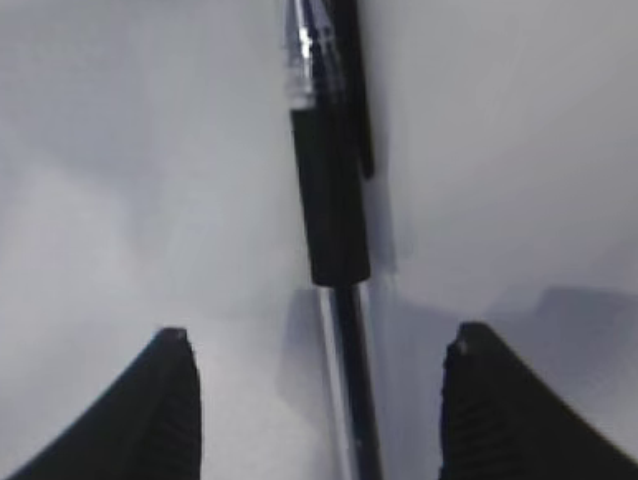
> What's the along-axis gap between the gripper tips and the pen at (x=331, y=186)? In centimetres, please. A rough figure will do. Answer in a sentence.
The pen at (x=331, y=186) lies ahead of the gripper tips, along the gripper axis, by 2 cm.
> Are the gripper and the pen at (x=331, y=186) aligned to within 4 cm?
yep
